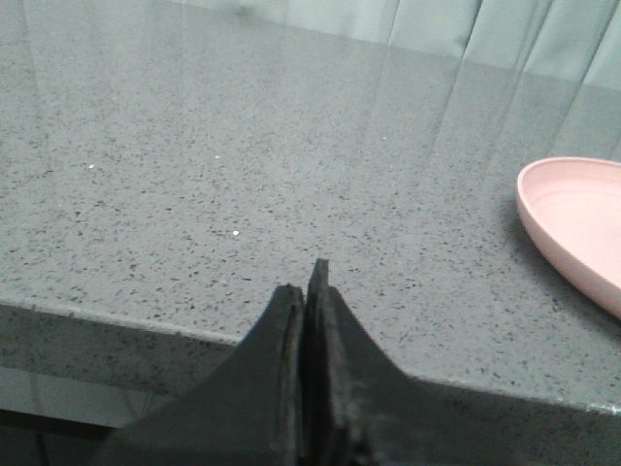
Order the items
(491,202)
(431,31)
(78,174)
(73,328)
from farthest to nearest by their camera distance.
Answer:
(431,31) > (491,202) > (78,174) > (73,328)

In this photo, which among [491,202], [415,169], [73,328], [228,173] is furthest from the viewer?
[415,169]

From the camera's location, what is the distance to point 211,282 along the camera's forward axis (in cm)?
20.9

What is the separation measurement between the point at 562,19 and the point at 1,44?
0.71 metres

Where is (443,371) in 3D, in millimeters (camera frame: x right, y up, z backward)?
(52, -63, -187)

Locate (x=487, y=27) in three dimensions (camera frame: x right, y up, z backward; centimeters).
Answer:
(26.0, 27.1, -70.8)

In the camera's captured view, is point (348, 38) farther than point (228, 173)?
Yes

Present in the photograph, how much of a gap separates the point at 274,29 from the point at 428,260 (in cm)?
54.3

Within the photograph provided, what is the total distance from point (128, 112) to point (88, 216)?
14.1 centimetres

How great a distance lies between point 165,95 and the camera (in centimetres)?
39.4

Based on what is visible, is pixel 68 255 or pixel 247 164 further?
pixel 247 164

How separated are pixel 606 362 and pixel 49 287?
23.5 centimetres

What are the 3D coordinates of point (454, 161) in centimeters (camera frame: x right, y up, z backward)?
(11.3, 3.9, -37.7)

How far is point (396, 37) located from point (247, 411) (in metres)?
0.74

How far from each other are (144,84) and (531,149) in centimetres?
34.6

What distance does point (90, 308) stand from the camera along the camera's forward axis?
0.18 metres

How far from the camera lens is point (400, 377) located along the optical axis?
0.252 ft

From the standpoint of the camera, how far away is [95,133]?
12.37 inches

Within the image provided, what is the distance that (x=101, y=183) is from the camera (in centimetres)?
26.3

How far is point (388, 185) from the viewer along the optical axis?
0.32 meters

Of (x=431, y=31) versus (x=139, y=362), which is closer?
(x=139, y=362)

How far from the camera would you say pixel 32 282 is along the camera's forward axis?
0.19 m

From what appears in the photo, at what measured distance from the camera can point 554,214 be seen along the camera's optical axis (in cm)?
31.4
